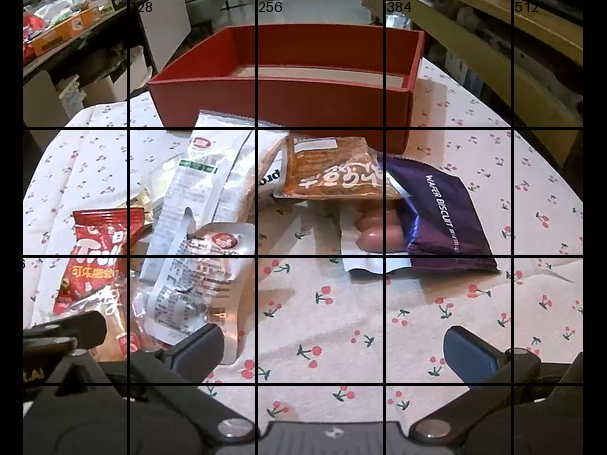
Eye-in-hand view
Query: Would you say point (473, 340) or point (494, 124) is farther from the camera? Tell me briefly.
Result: Point (494, 124) is more distant.
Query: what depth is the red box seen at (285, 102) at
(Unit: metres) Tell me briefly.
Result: Roughly 0.296 m from the viewpoint.
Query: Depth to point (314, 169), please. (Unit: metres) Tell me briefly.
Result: 0.243 m, roughly.
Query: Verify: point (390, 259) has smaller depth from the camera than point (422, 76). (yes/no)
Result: Yes.
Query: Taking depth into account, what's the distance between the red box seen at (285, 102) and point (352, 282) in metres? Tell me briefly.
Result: approx 0.176 m
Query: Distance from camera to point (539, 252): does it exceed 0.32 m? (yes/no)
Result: No.
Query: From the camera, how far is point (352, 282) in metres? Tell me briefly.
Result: Depth: 0.225 m.
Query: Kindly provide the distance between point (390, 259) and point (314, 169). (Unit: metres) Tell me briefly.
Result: Approximately 0.084 m.
